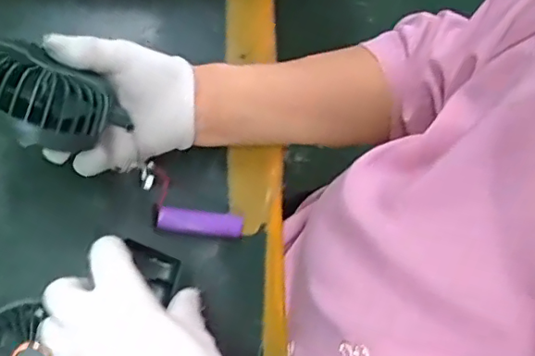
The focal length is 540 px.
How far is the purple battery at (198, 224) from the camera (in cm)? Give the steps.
Edge pixels: (156, 218), (243, 228)
Real size ≈ 7.0 cm
Apparent size = √((243 − 156)² + (228 − 218)²) = 88 px
Depth = focal length × real size ÷ apparent size = 540 × 7.0 ÷ 88 = 43.0 cm
